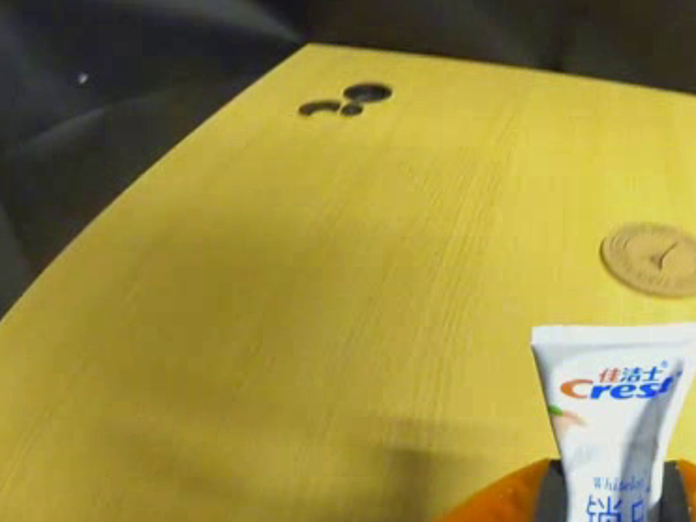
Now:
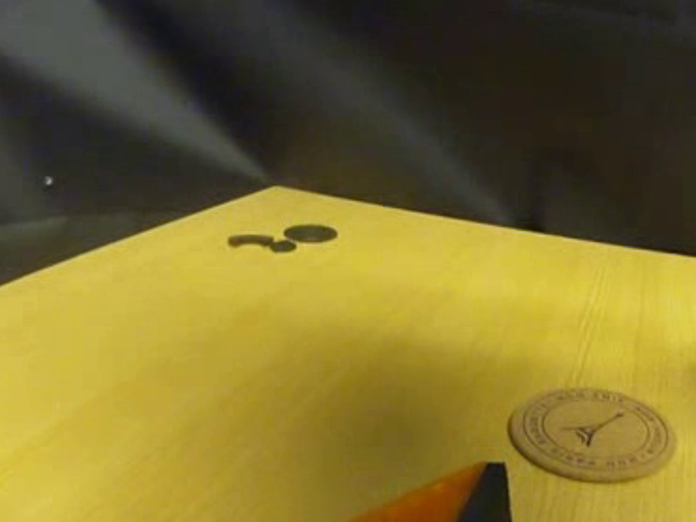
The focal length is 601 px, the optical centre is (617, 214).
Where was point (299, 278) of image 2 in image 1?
[378, 147]
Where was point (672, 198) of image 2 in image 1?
[681, 56]
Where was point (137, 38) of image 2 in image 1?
out of view
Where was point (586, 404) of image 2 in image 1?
[649, 236]
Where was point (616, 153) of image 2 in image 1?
[637, 19]
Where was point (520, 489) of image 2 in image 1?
[626, 303]
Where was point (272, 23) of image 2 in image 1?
out of view
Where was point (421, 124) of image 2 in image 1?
out of view
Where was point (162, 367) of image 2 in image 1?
[314, 249]
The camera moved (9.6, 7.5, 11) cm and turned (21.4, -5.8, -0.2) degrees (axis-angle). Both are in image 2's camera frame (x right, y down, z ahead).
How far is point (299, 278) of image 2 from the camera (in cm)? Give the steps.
In image 1: (378, 147)
Lens distortion: too large to triangulate
Depth ≈ 45.9 cm
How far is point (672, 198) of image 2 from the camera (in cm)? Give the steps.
In image 1: (681, 56)
Lens distortion: too large to triangulate
Depth ≈ 62.7 cm
